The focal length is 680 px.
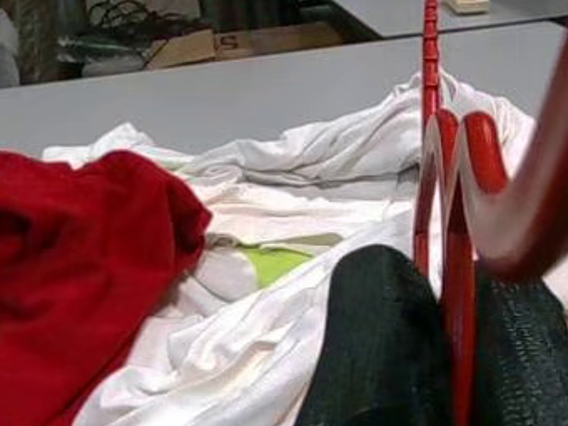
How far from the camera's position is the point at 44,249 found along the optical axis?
0.291 meters

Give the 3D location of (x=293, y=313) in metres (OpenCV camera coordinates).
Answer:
(0.004, 0.036, 0.246)

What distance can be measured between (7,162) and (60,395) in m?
0.110

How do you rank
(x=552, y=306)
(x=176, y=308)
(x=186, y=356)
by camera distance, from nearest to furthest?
(x=552, y=306) < (x=186, y=356) < (x=176, y=308)

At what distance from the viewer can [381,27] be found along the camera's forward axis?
84.3 cm

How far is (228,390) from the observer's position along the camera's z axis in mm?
225

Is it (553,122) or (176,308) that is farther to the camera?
(176,308)

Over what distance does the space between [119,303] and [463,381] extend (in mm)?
235

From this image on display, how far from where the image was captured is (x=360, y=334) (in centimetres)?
7.0

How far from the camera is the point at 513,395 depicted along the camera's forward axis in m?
0.060

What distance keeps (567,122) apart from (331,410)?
0.034 metres

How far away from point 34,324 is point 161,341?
1.87 inches

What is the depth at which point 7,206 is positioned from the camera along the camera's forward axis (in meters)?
0.287

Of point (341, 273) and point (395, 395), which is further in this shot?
point (341, 273)

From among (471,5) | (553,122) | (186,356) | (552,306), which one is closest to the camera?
(553,122)

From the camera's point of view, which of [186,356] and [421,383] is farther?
[186,356]

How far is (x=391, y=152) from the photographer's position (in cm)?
41.5

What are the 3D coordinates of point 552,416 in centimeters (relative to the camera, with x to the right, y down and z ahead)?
(2.4, 1.8, 5.8)

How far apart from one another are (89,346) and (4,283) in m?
0.049

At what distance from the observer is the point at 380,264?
83 millimetres

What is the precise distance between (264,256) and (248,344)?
131mm

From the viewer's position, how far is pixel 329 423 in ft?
0.204

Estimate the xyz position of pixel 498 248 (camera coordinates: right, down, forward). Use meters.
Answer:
(0.019, 0.003, 0.058)
